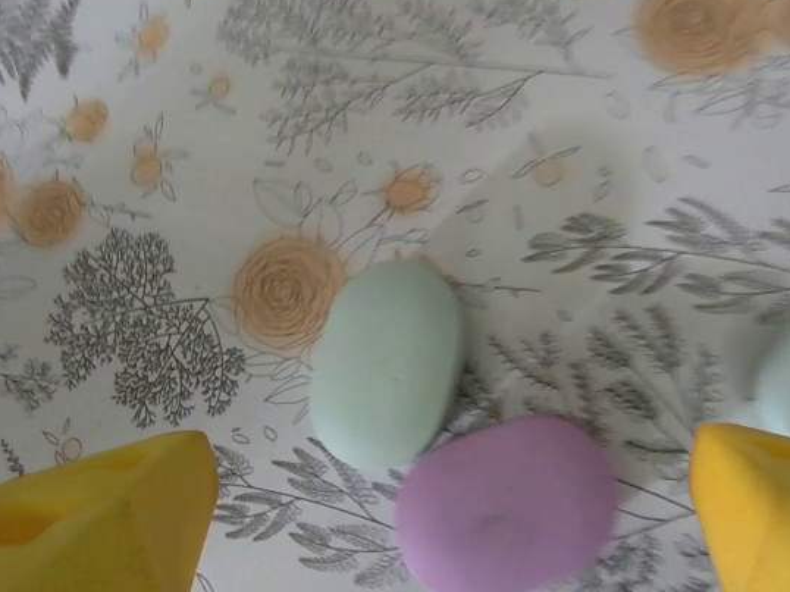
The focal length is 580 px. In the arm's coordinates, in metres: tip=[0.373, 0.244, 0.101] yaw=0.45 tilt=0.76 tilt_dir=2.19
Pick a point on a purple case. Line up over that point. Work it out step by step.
Purple case: at (508, 506)
Where the gripper would land: (488, 443)
Offset right in the picture ≈ 0.005 m
Offset up in the picture ≈ -0.016 m
Picture right, in the arm's axes = (cos(yaw), sin(yaw)) = (cos(0.45), sin(0.45)) = (0.900, 0.435)
Picture up, in the arm's axes = (-sin(yaw), cos(yaw)) = (-0.435, 0.900)
Move = offset right × picture right + offset up × picture up = 0.005 × (0.900, 0.435) + (-0.016) × (-0.435, 0.900) = (0.011, -0.012) m
New position = tip + move = (0.373, 0.244) + (0.011, -0.012) = (0.384, 0.232) m
Distance to move = √(0.011² + (-0.012)²) = 0.016 m
Lined up already (within 0.02 m)? 0.016 < 0.02, so yes
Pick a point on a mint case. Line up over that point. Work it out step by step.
Mint case: at (386, 360)
Where the gripper would land: (488, 443)
Offset right in the picture ≈ -0.027 m
Offset up in the picture ≈ 0.022 m
Picture right, in the arm's axes = (cos(yaw), sin(yaw)) = (cos(0.45), sin(0.45)) = (0.900, 0.435)
Picture up, in the arm's axes = (-sin(yaw), cos(yaw)) = (-0.435, 0.900)
Move = offset right × picture right + offset up × picture up = -0.027 × (0.900, 0.435) + 0.022 × (-0.435, 0.900) = (-0.034, 0.008) m
New position = tip + move = (0.373, 0.244) + (-0.034, 0.008) = (0.339, 0.252) m
Distance to move = √((-0.034)² + 0.008²) = 0.035 m
Lined up already (within 0.02 m)? 0.035 ≥ 0.02, so no
